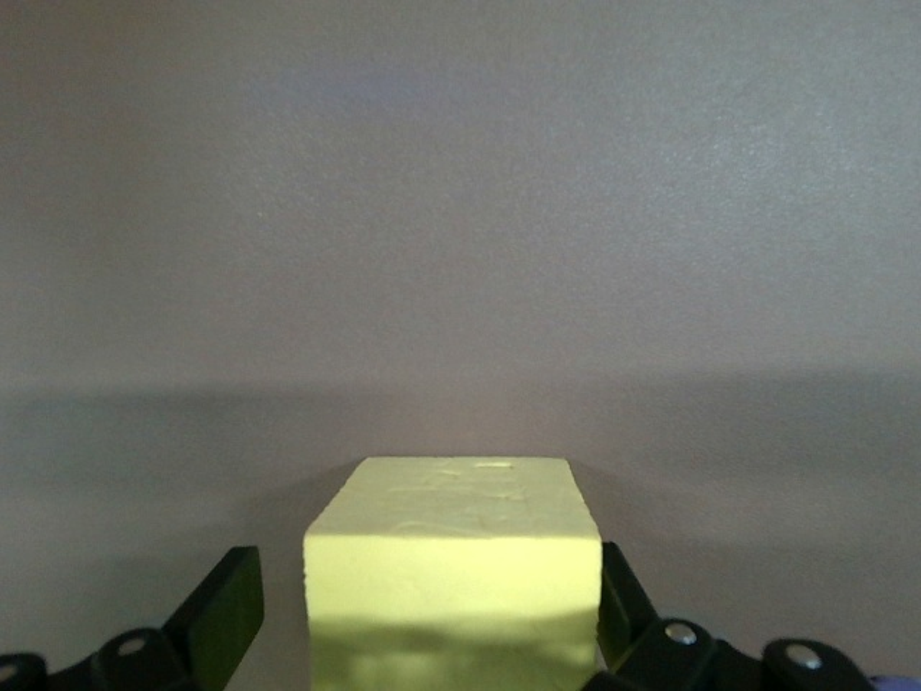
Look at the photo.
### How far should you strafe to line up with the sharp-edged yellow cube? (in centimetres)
right: 0.9 cm

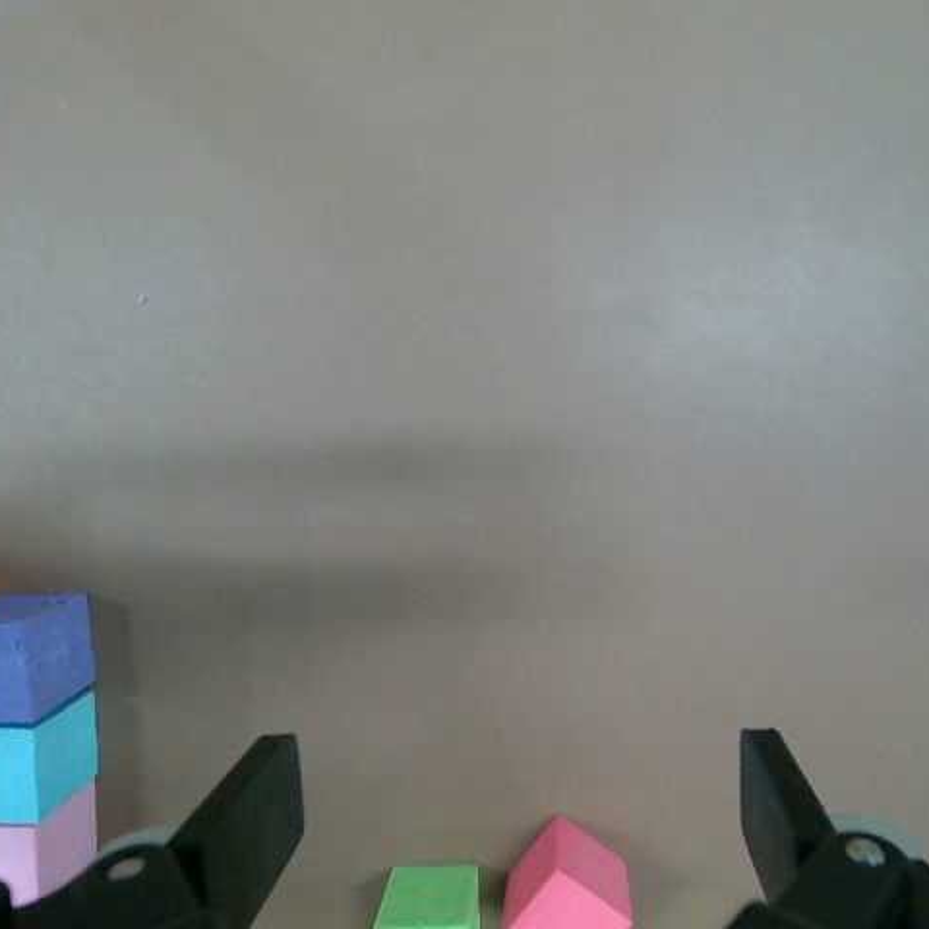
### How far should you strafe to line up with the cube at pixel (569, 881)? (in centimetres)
right: 1.2 cm

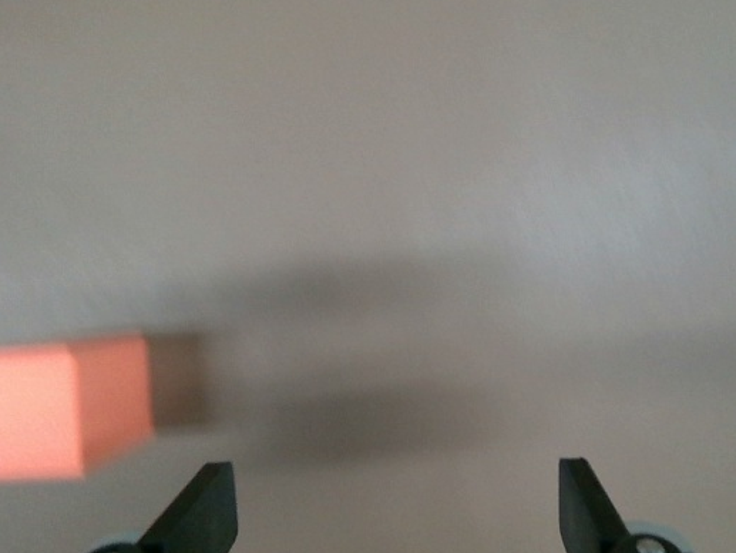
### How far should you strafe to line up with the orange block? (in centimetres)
left: 16.8 cm

